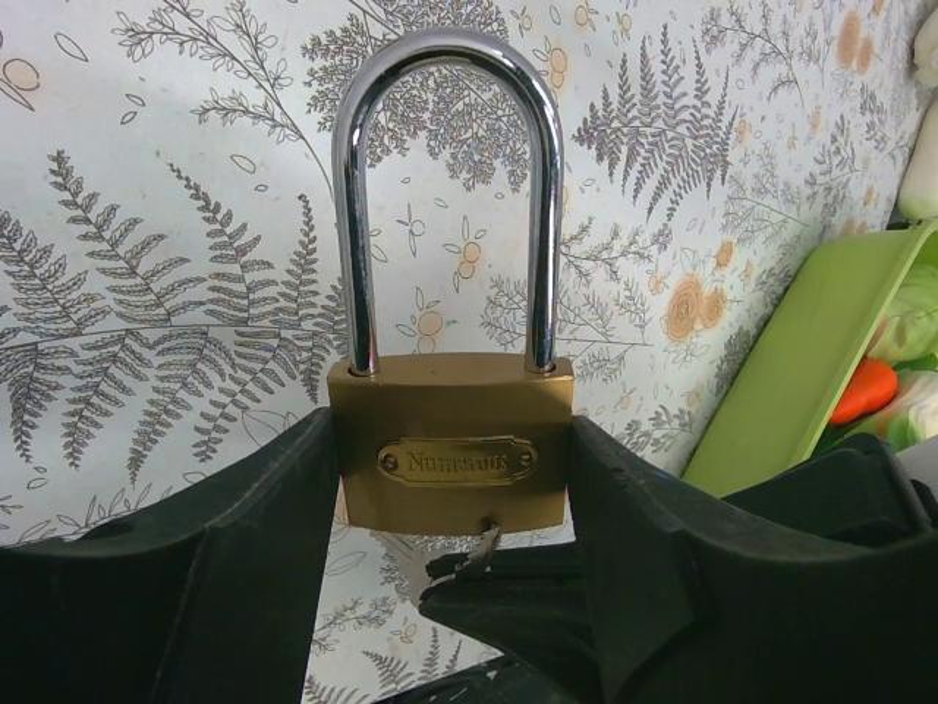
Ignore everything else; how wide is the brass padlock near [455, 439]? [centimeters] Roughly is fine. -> Approximately 4cm
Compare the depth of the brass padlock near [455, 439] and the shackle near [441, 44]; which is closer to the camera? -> The shackle
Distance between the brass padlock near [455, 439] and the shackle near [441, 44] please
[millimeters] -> Approximately 82mm
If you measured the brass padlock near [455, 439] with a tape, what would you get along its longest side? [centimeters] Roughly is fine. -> Approximately 11cm
